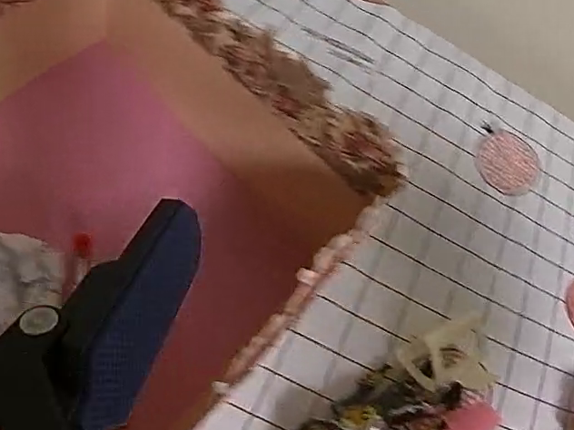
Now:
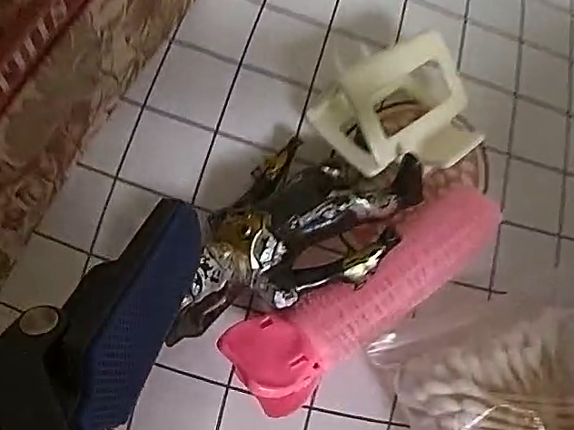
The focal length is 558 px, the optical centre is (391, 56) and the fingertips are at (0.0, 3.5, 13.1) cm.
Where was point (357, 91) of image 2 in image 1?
[430, 341]
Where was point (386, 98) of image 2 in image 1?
[445, 346]
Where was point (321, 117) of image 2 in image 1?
[402, 354]
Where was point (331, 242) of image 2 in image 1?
[408, 425]
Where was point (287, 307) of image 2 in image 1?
out of view
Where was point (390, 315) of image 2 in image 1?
out of view
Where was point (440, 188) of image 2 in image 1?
[467, 403]
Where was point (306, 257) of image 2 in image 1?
out of view
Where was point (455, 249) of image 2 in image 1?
out of view
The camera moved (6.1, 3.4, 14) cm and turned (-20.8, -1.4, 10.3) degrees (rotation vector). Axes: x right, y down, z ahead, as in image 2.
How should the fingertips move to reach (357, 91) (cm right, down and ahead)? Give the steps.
Match in image 1: (430, 341)
Lens distortion: too large to triangulate
Depth ≈ 19.1 cm
Right of the camera = (x - centre x) · depth / focal length = (357 - 391) · 19.1 / 558 = -1.2 cm
Down from the camera = (y - centre y) · depth / focal length = (91 - 56) · 19.1 / 558 = 1.2 cm
Offset = (right, down, depth) - fingertips = (-1.2, 1.2, 19.1) - (0.0, 3.5, 13.1) = (-1.2, -2.3, 6.0) cm
Between the fingers? no
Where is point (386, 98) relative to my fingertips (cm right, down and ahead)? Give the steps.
Match in image 1: (445, 346)
Lens distortion: too large to triangulate
Depth ≈ 20.5 cm
Right of the camera = (x - centre x) · depth / focal length = (386 - 391) · 20.5 / 558 = -0.2 cm
Down from the camera = (y - centre y) · depth / focal length = (98 - 56) · 20.5 / 558 = 1.5 cm
Offset = (right, down, depth) - fingertips = (-0.2, 1.5, 20.5) - (0.0, 3.5, 13.1) = (-0.2, -2.0, 7.4) cm
Between the fingers? no
